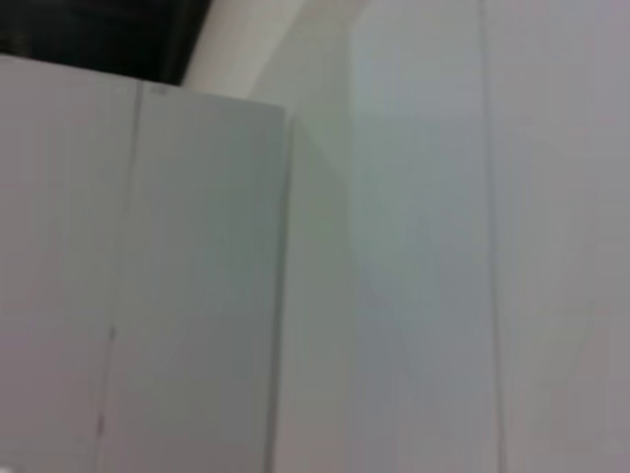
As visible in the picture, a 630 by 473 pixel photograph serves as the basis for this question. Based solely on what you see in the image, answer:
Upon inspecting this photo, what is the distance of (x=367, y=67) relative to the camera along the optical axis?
1006 mm

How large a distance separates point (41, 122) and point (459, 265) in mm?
1013

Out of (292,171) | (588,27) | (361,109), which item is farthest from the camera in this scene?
(292,171)

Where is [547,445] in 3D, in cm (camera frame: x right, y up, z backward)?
(20.2, -18.6, -53.8)

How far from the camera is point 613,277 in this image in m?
0.492

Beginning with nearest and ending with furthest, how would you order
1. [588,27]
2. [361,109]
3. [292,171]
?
[588,27]
[361,109]
[292,171]

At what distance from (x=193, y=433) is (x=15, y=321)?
41.7 centimetres

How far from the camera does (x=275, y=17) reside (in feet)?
5.353

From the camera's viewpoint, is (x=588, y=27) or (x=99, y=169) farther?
(x=99, y=169)

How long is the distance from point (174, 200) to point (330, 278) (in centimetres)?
47.6

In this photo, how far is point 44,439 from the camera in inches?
45.75

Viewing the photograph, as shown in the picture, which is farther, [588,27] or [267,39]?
[267,39]

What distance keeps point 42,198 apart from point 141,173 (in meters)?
0.207

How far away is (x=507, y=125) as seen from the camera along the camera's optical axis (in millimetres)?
635

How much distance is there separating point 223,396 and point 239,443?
0.333 feet

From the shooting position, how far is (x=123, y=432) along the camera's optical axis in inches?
47.38

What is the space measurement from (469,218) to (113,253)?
859mm

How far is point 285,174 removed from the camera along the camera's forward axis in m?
1.417

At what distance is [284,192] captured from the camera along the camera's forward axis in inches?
55.60

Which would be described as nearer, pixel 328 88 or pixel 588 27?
pixel 588 27

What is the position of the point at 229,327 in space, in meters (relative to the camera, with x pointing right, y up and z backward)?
(-0.202, -0.196, -1.312)

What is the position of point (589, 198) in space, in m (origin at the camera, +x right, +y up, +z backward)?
(0.233, 0.035, -0.523)

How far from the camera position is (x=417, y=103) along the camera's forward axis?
82.5 centimetres
